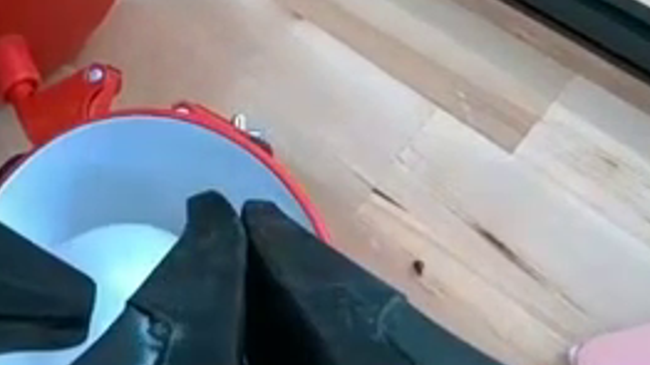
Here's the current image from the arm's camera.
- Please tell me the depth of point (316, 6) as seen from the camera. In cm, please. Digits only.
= 37.8
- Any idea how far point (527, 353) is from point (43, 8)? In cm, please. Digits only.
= 24.0
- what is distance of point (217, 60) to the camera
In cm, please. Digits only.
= 37.9
